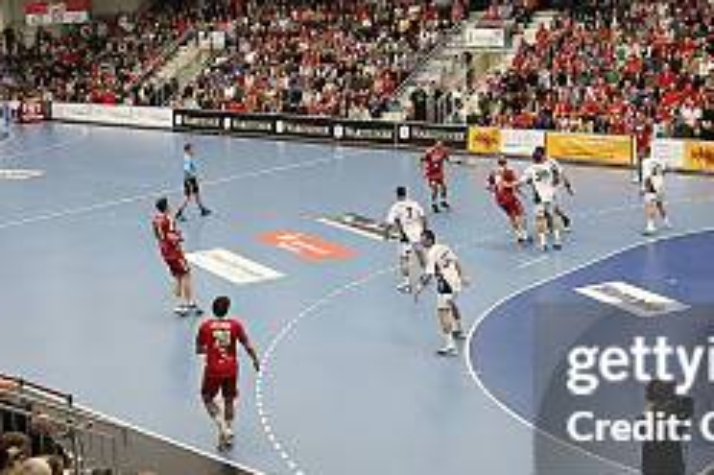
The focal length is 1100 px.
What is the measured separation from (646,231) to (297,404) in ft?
32.9

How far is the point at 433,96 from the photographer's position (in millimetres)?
35308

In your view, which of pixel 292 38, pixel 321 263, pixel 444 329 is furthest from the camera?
pixel 292 38

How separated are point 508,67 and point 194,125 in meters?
12.1

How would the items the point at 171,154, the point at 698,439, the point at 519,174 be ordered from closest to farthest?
the point at 698,439 < the point at 519,174 < the point at 171,154

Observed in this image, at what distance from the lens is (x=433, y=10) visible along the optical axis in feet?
128

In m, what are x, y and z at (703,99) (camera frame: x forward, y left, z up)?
(28.90, -9.19, 3.67)

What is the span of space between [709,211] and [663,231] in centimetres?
246

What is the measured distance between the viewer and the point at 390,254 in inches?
787

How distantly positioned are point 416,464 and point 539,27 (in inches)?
1059

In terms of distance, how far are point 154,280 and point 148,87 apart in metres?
27.1

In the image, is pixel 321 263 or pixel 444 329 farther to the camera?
pixel 321 263

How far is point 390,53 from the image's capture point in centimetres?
3832

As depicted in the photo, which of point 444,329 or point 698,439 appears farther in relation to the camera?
point 444,329

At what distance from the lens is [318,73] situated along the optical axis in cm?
3907

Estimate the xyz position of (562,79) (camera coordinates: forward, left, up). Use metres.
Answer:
(32.58, -6.14, 4.73)

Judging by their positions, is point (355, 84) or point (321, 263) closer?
point (321, 263)

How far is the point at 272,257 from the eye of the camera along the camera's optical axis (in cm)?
2003

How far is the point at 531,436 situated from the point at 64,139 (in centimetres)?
3068

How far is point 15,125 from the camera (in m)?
44.2

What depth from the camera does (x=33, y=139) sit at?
130ft

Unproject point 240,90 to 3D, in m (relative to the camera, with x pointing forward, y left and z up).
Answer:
(40.82, 4.33, 5.48)

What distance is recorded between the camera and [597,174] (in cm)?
2790
